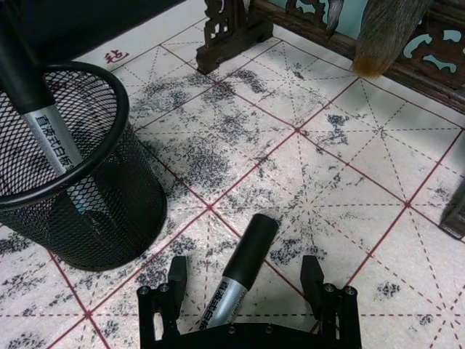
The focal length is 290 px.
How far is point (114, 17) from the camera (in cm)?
36.2
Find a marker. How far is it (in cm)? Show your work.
Pixel: (244, 265)
Endpoints: (225, 269), (253, 282)
Size in the image = sqrt((253 - 225)^2 + (282 - 269)^2) = 31 px
Actual size ≈ 1.8 cm
Distance from the camera = focal length * actual size / size in the image = 290 * 1.8 / 31 = 16.8 cm
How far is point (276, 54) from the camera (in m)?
0.30
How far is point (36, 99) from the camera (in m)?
0.14
